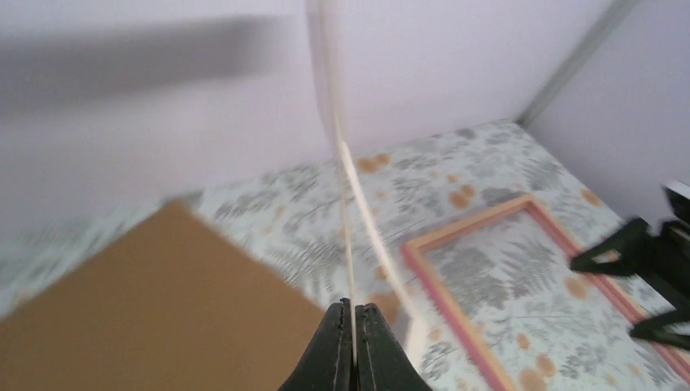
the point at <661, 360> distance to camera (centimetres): 54
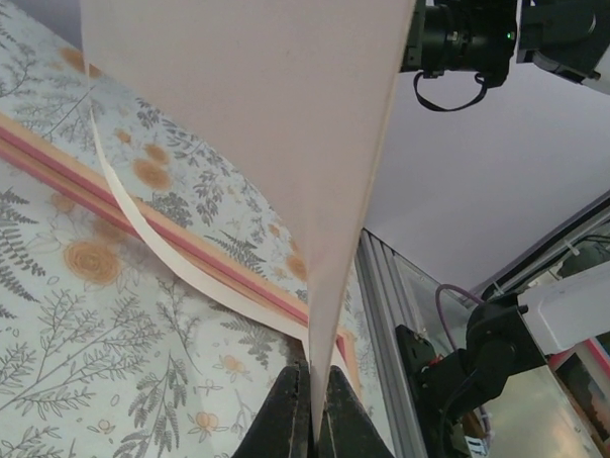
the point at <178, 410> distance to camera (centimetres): 29
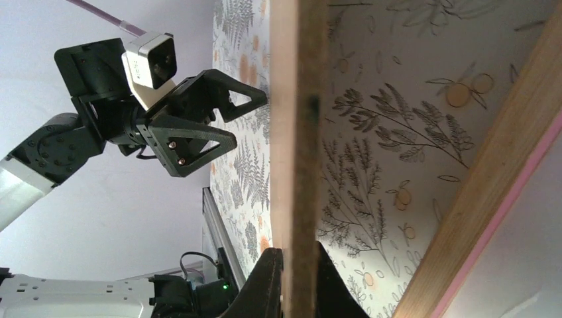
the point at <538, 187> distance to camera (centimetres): 10
